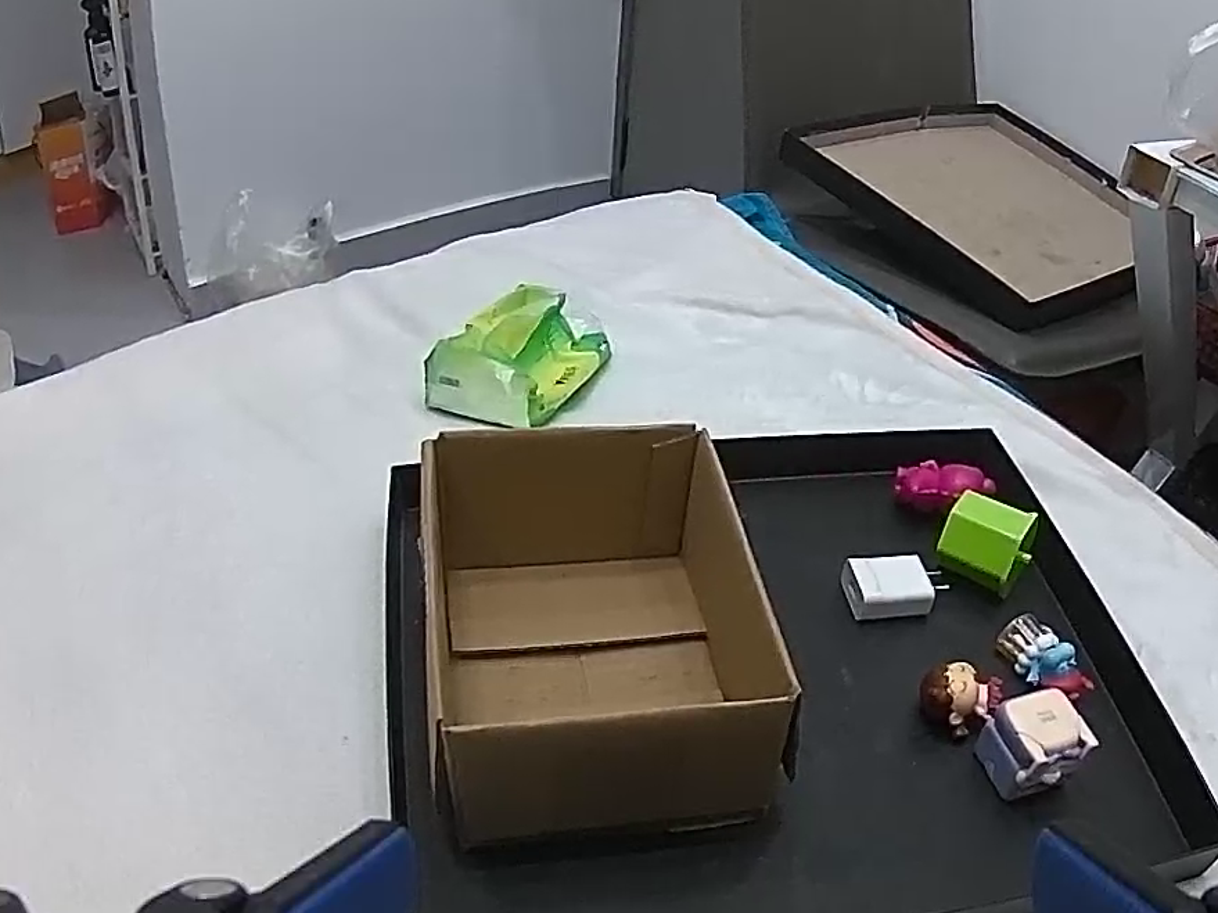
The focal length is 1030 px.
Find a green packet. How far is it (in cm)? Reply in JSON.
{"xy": [518, 353], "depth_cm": 72.1}
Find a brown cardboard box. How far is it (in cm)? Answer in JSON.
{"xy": [611, 672], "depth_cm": 52.7}
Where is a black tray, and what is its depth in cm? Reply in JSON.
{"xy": [888, 841], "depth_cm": 48.0}
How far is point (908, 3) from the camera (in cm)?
110.4
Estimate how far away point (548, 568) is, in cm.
57.3
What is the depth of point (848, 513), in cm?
65.2
